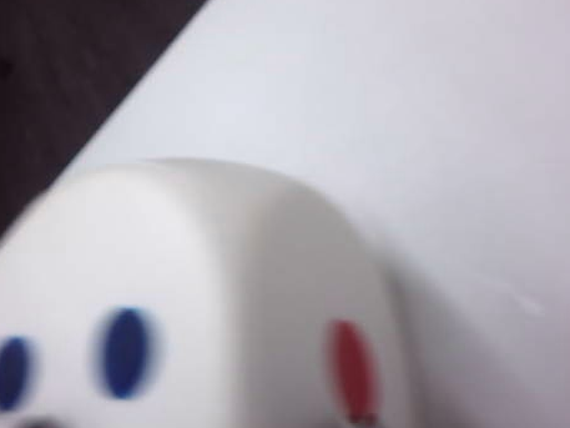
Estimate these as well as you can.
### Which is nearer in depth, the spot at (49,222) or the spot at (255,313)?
The spot at (255,313).

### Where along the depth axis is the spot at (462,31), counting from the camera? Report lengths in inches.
7.0 in.

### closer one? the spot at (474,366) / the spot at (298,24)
The spot at (474,366).

